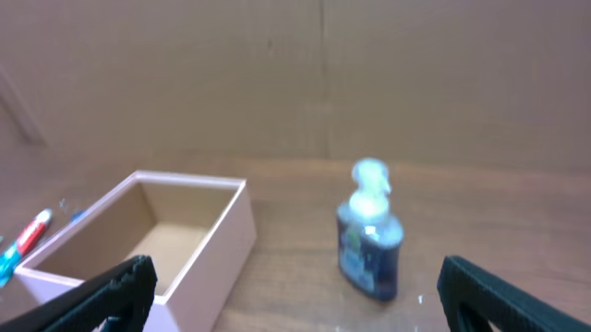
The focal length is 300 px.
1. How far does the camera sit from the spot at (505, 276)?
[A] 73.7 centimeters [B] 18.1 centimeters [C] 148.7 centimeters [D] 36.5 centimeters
[D]
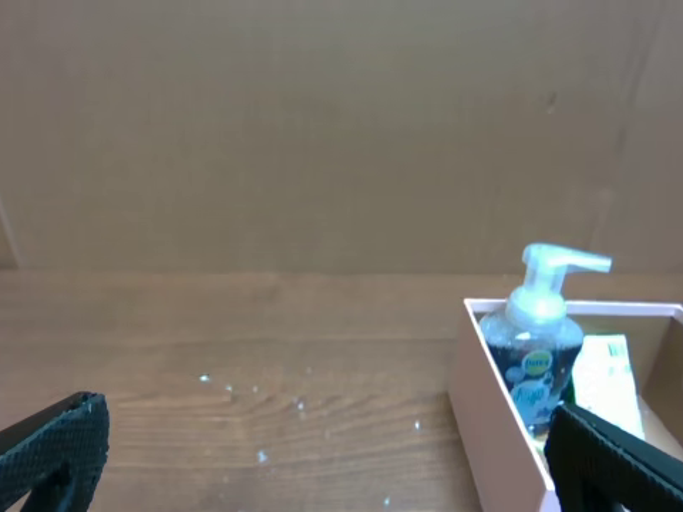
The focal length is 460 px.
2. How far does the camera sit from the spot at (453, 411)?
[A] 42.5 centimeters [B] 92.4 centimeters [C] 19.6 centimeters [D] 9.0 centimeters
[A]
